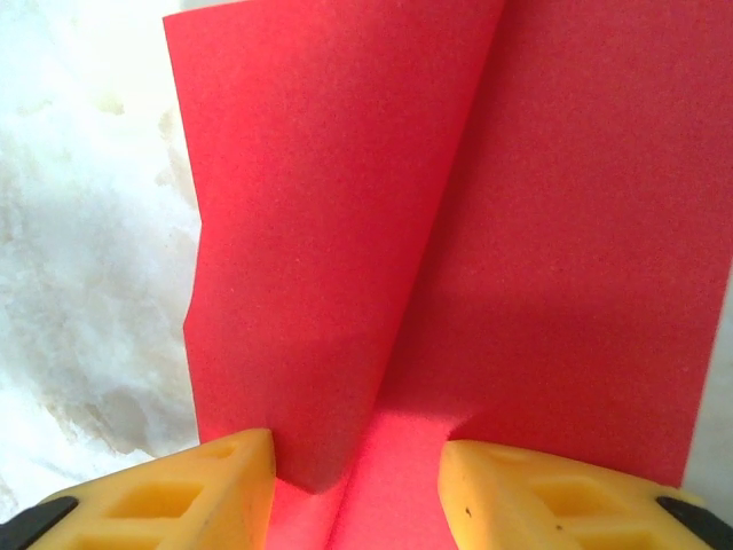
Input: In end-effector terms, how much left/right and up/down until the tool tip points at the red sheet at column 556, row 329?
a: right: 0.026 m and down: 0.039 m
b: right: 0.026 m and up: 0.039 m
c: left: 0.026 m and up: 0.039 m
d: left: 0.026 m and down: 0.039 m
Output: b: right: 0.026 m and up: 0.039 m
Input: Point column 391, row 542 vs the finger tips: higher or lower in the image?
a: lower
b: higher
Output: a: lower
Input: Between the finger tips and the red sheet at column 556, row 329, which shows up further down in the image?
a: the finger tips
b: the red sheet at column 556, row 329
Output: a: the finger tips
